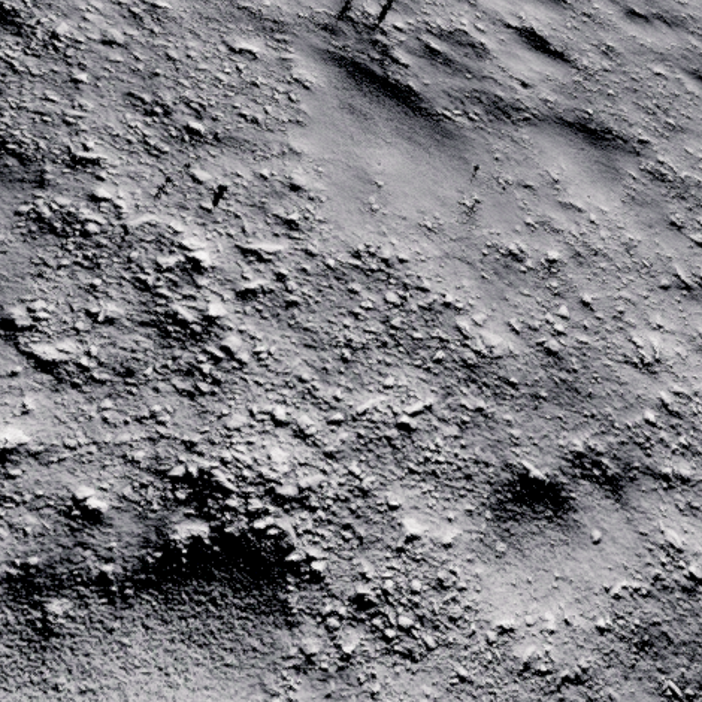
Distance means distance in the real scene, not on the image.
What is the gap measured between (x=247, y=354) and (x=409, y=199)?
142 centimetres

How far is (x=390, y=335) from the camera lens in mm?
2387

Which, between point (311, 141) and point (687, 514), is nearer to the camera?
point (687, 514)

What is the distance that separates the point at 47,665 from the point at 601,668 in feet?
6.39

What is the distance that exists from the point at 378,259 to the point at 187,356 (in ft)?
3.63

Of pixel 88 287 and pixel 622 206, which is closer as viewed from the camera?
pixel 88 287

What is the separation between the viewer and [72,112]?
8.43ft

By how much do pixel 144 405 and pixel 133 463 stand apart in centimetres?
23

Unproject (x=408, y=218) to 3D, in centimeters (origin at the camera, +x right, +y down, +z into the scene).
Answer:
(35, -78, 278)

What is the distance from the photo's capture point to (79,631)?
1.58 metres

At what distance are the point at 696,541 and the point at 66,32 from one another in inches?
169

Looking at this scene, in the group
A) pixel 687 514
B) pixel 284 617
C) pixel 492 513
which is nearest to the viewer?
pixel 284 617

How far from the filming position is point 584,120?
3.76 m

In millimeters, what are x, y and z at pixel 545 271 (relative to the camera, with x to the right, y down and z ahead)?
(1215, -494, 2850)

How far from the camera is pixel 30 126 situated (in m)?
2.46

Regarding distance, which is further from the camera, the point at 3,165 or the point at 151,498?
the point at 3,165

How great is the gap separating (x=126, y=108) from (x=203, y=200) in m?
0.72

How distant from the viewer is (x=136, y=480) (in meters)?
1.83

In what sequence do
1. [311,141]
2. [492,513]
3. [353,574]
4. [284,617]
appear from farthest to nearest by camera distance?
1. [311,141]
2. [492,513]
3. [353,574]
4. [284,617]

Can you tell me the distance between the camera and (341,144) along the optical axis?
2941 mm

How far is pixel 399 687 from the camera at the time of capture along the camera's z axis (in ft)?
5.48

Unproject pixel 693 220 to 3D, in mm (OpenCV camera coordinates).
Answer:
(2688, -1022, 3486)

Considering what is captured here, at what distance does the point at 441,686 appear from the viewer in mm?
1697
